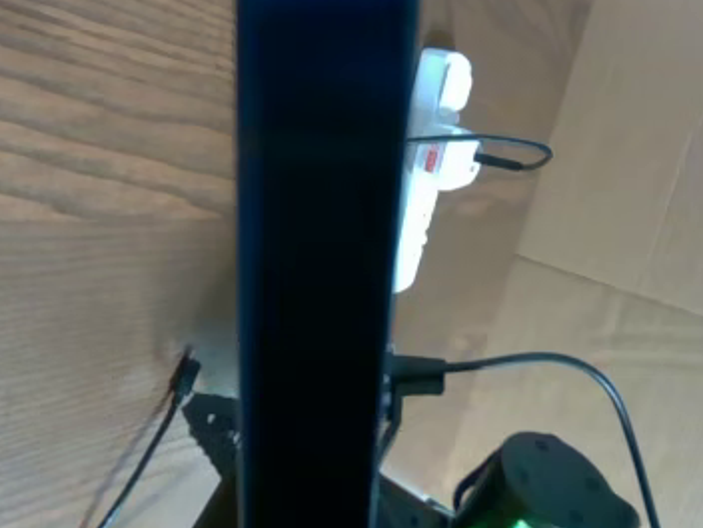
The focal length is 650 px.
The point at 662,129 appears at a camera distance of 86.4cm.
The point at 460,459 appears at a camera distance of 102.8cm.
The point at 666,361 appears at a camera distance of 87.6cm.
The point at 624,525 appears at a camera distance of 30.3cm.
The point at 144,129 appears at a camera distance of 31.7cm.
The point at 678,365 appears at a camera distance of 86.9cm.
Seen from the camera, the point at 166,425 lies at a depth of 40.7cm.
